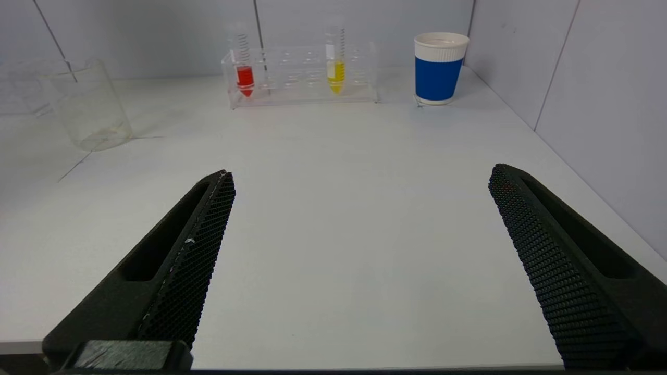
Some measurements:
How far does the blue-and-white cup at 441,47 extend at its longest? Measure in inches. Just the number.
4.3
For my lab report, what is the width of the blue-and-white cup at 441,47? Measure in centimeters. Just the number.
6.4
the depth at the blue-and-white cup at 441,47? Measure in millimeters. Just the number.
463
